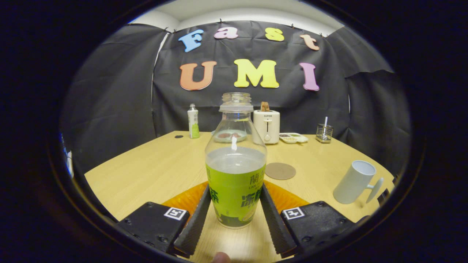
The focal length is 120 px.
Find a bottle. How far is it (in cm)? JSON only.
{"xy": [236, 149], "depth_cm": 9.8}
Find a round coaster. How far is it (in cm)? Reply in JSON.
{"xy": [280, 171], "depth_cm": 28.8}
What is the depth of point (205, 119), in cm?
82.2
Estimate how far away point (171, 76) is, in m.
0.741
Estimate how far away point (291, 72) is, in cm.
69.8
